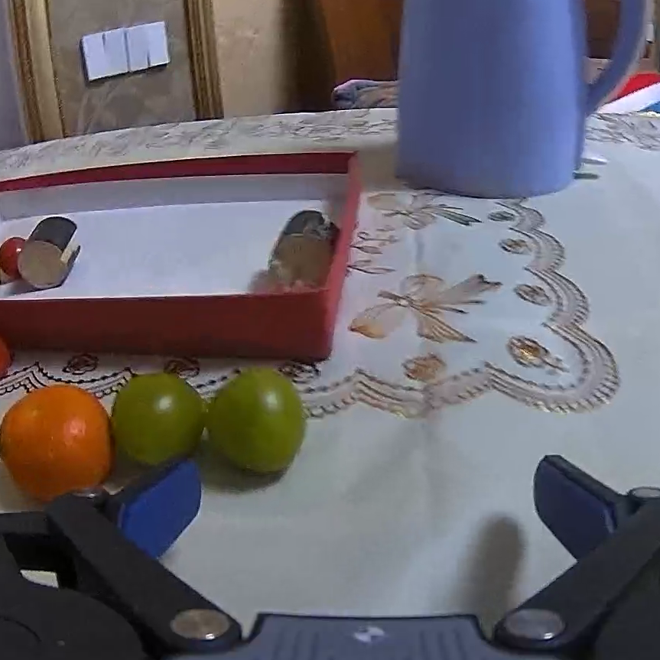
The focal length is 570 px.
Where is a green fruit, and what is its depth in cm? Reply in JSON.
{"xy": [258, 418], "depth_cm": 18.0}
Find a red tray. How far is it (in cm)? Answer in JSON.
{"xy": [177, 238], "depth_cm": 35.5}
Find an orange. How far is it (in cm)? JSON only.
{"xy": [53, 443], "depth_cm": 16.5}
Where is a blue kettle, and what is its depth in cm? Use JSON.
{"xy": [499, 97], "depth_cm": 38.0}
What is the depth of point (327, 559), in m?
0.159
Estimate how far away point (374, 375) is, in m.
0.235
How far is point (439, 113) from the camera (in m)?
0.403
